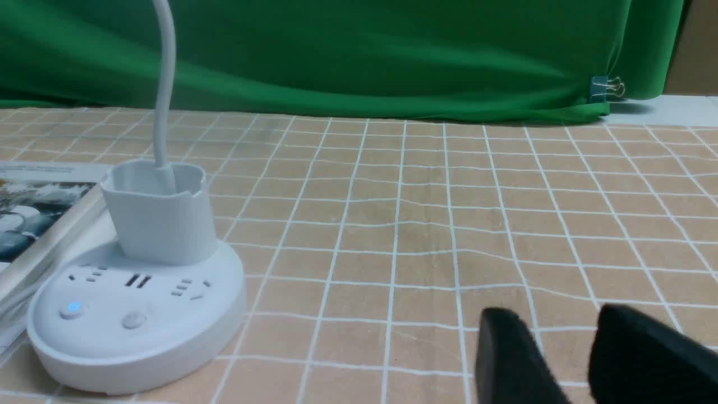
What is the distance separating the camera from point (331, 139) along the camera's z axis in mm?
601

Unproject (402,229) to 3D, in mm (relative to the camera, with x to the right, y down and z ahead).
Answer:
(29, 16, 443)

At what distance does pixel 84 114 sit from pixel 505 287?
574 millimetres

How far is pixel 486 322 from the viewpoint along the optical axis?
0.102 m

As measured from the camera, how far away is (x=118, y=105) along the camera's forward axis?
2.238ft

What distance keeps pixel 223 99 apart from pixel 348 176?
24.1cm

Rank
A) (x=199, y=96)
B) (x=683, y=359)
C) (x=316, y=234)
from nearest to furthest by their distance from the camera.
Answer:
(x=683, y=359)
(x=316, y=234)
(x=199, y=96)

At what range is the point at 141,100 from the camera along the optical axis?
67.5cm

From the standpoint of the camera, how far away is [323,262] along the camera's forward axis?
1.325 feet

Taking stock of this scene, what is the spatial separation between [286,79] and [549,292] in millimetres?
428

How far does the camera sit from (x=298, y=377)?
1.016ft

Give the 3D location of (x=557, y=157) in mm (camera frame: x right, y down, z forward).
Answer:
(208, -59, 563)

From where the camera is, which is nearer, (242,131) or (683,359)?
(683,359)

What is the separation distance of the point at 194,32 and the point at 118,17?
0.095 metres

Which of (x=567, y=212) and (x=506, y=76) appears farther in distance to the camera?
(x=506, y=76)

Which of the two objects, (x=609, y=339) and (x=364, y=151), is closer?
(x=609, y=339)

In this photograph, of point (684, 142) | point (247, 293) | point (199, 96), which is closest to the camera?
point (247, 293)

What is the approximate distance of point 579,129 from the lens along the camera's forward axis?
2.057ft

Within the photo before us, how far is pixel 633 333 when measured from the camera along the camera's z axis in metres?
0.096

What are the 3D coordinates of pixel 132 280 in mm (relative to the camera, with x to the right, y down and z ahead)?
(-157, 46, 338)

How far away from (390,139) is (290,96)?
151mm

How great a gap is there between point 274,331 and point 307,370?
4.1 cm

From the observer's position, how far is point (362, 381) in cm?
30.7
